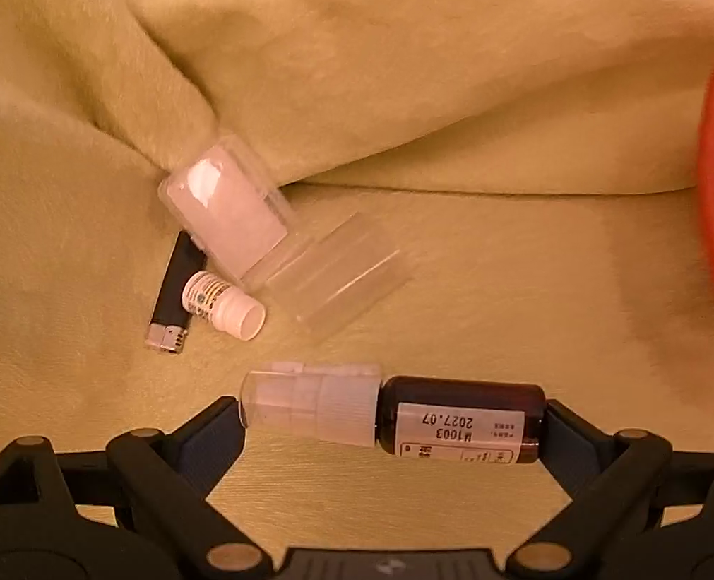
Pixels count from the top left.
ok so pixel 170,262 and the dark bottle @ 460,422, which one is further away from the camera in this shot

pixel 170,262

Give me the depth of the blanket @ 15,254. (Unit: inches)

8.6 in

Let me know whether pixel 434,207 is farther from the camera than 20 in. Reply YES or NO.

NO

Guess how far pixel 332,80 is from the lens. (Unit: inches)

9.9 in

what depth is pixel 469,207 at
(Unit: inches)

13.2 in

quick q: pixel 60,119 under 20 in from the cam? Reply YES or NO.

YES

